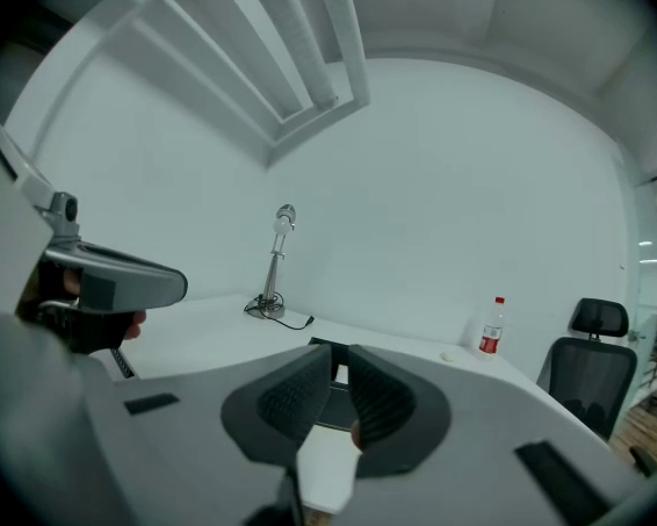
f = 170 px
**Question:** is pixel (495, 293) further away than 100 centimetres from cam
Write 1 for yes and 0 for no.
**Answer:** 0

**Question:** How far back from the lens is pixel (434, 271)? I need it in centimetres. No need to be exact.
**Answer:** 61 centimetres, roughly.

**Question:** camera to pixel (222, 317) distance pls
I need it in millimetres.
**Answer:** Somewhere near 535 millimetres.

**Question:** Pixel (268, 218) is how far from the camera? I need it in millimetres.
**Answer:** Approximately 869 millimetres.

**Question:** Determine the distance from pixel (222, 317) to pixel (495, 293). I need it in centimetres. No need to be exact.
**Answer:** Estimated: 102 centimetres.

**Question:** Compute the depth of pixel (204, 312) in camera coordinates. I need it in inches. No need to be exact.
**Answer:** Roughly 21 inches.

